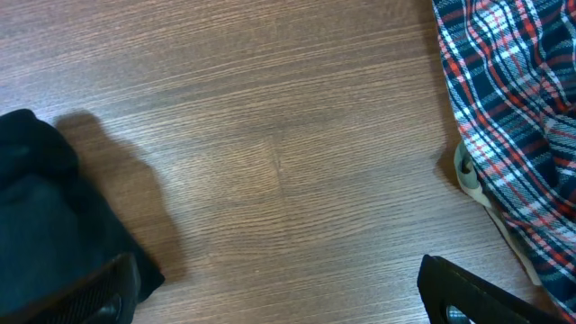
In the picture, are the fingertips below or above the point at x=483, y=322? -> In the picture, the fingertips are above the point at x=483, y=322.
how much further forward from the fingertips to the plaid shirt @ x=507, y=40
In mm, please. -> 193 millimeters.
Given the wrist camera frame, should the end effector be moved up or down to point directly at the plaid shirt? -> The answer is up.
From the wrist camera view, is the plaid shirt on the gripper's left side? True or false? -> False
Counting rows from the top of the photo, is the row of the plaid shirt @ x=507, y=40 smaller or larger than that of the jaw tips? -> The row number is smaller for the plaid shirt @ x=507, y=40.
